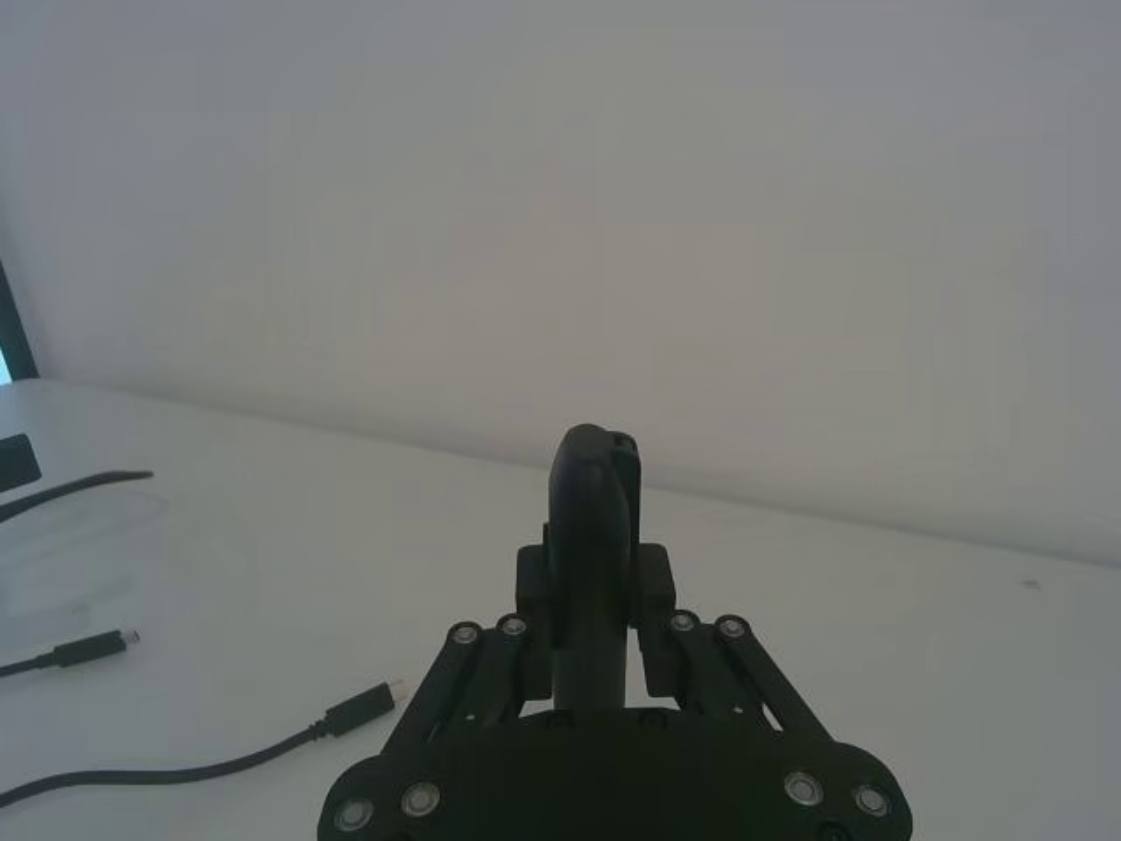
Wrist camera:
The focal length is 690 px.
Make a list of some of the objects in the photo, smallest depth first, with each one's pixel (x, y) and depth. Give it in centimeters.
1. black USB cable: [377, 701], 30.4 cm
2. black USB cable: [107, 643], 34.0 cm

